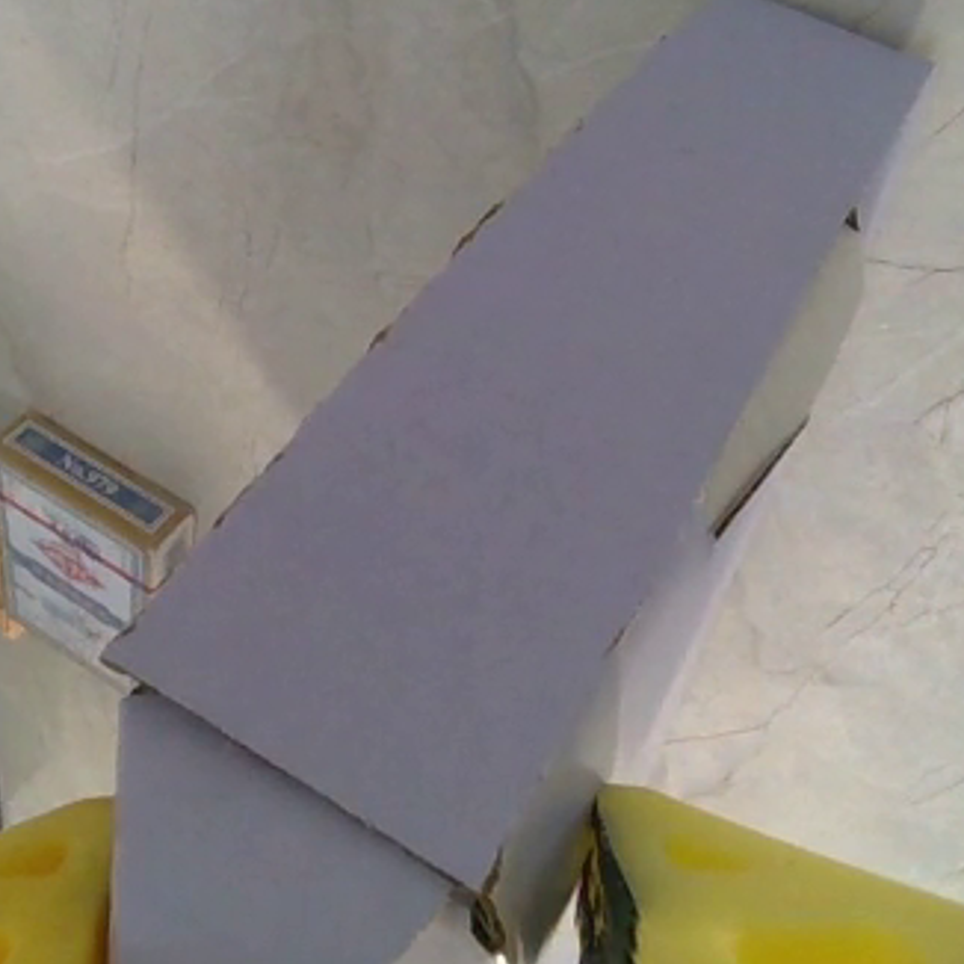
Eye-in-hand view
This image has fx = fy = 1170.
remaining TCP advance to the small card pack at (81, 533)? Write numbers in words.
Twenty centimetres.
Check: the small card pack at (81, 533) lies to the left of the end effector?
Yes.
